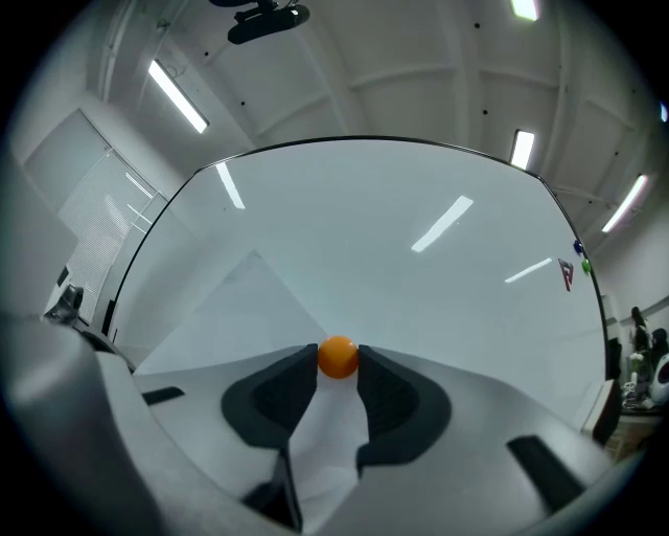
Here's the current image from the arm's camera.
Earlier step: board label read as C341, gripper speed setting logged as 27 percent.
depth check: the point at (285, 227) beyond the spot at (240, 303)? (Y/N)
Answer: Y
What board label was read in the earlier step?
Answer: The board label was read as C341.
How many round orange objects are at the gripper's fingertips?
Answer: There is one round orange object at the fingertips.
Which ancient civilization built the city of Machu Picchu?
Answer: The Inca
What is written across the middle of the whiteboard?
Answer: Nothing is written across the middle of the whiteboard; it is blank there.
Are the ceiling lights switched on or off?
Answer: Switched on
